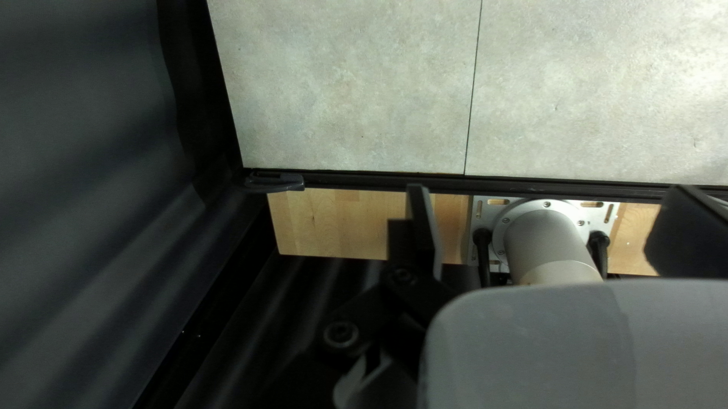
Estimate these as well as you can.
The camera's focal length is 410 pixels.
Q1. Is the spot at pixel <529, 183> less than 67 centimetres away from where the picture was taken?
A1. Yes.

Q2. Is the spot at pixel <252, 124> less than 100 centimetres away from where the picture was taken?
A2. Yes.

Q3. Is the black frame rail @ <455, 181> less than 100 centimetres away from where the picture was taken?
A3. Yes.

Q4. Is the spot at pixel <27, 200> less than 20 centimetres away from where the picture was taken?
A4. No.

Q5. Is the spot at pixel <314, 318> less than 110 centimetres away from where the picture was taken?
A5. Yes.

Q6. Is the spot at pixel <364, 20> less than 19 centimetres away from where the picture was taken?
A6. No.

